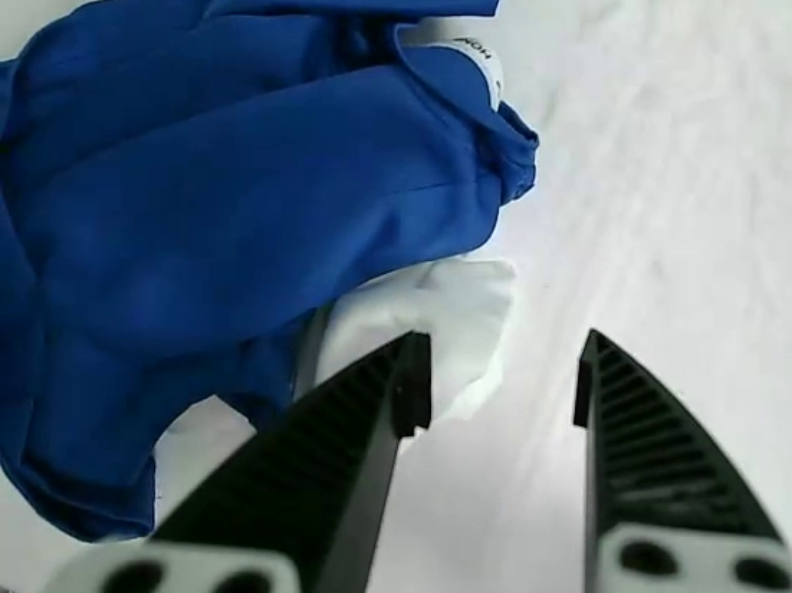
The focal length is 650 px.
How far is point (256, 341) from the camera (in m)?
0.205
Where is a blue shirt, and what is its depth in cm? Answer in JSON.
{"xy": [216, 204], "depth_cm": 19.6}
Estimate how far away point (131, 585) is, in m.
0.072
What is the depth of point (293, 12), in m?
0.207
